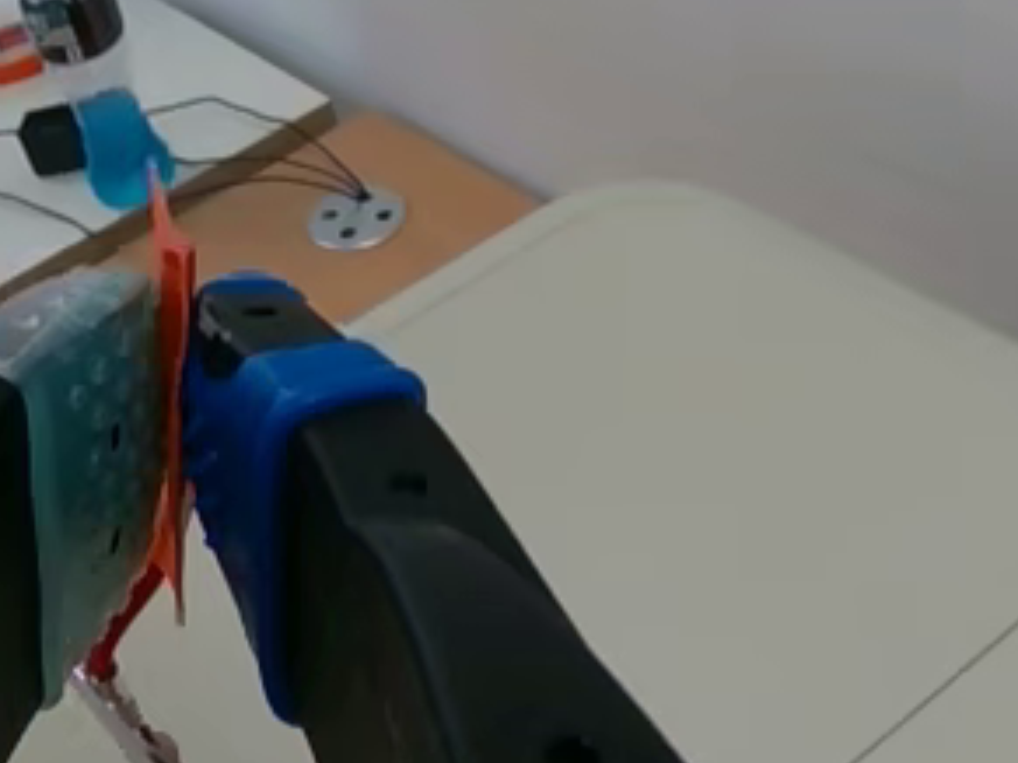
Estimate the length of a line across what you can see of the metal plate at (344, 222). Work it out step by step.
Physical size ≈ 7.5 cm
Edge pixels: (308, 228), (408, 211)
Size in pixels = √((408 − 308)² + (228 − 211)²) = 101 px
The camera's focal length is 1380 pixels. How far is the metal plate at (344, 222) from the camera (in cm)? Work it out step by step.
Depth = focal length × physical size / size in pixels = 1380 × 7.5 / 101 = 102.5 cm
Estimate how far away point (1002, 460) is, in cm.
45.7
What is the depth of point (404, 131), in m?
1.087
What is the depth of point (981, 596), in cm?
42.0
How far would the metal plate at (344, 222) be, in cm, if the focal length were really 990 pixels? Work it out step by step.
Depth = focal length × physical size / size in pixels = 990 × 7.5 / 101 = 73.5 cm
